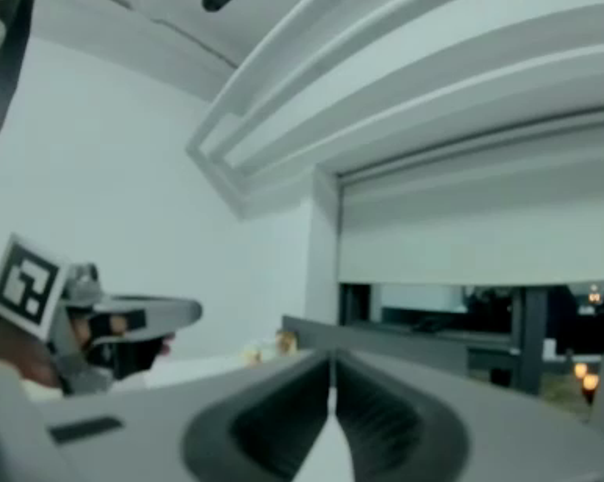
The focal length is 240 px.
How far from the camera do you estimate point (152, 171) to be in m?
1.410

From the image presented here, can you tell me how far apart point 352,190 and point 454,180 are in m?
0.556

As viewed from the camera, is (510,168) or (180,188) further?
(180,188)

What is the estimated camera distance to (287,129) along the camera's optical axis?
1322 mm

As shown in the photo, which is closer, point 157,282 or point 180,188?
point 157,282

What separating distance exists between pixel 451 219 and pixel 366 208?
1.451ft

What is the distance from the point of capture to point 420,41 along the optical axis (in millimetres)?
702

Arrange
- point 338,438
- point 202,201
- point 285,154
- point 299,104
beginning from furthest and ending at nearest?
1. point 202,201
2. point 285,154
3. point 299,104
4. point 338,438

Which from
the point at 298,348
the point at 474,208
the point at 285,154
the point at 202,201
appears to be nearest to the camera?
the point at 474,208

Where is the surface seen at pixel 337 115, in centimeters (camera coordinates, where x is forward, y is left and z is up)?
(109.0, -16.5, 63.1)

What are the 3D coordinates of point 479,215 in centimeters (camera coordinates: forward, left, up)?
(75.2, -67.2, 10.0)

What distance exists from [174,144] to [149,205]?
1.553 feet

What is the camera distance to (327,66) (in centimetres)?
82.3

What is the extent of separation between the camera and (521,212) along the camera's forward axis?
0.629 meters

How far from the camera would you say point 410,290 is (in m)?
1.078

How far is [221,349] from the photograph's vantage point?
1.559 metres

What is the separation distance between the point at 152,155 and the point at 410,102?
5.095ft

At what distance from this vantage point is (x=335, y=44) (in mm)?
729

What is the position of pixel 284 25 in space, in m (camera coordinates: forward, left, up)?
(0.669, 0.084, 0.758)

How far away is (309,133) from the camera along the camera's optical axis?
1.271 m

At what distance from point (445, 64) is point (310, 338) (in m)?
1.215

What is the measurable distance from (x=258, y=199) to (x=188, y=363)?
1118mm

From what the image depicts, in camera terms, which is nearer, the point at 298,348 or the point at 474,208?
the point at 474,208
